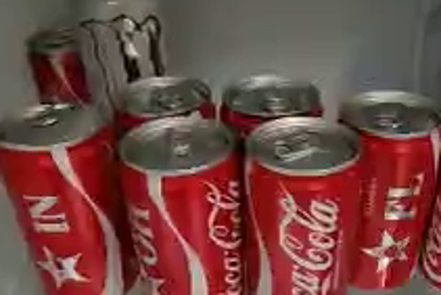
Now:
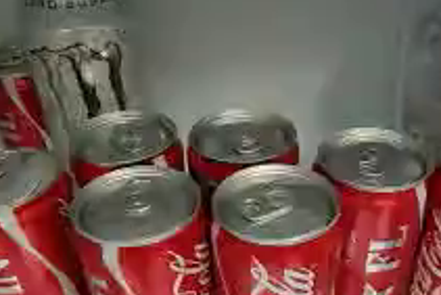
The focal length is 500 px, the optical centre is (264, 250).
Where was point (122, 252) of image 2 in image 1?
[164, 182]
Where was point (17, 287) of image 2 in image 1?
[64, 225]
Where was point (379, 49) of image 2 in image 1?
[396, 39]
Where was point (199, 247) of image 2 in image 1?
[233, 185]
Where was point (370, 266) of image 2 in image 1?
[389, 214]
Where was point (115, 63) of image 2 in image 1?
[155, 36]
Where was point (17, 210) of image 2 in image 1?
[70, 149]
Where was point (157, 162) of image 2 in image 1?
[194, 114]
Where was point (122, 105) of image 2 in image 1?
[159, 74]
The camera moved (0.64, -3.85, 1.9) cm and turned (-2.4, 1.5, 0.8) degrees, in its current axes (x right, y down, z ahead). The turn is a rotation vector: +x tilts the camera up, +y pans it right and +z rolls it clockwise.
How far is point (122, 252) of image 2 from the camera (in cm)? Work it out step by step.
Same point in image 1: (164, 182)
Lens distortion: small
With the camera's turn undone = (164, 182) rotated by (2.4, -1.5, -0.8) degrees = (149, 162)
Disparity in y = 162 − 252 = -90 px
Pixels from centre = 162 − 250 = -88 px
Depth = (focal length × move down − pixels from centre × move ahead) ÷ disparity = (500 × (-3.85) − (-88) × 1.9) ÷ (-90) = (-1925 − (-167.2)) ÷ (-90) = -1757.8 ÷ (-90) = 19.5 cm
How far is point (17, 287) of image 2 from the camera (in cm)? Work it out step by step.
Same point in image 1: (64, 225)
Lens distortion: small
With the camera's turn undone = (64, 225) rotated by (2.4, -1.5, -0.8) degrees = (48, 206)
Disparity in y = 206 − 287 = -81 px
Pixels from centre = 206 − 250 = -44 px
Depth = (focal length × move down − pixels from centre × move ahead) ÷ disparity = (500 × (-3.85) − (-44) × 1.9) ÷ (-81) = (-1925 − (-83.6)) ÷ (-81) = -1841.4 ÷ (-81) = 22.7 cm
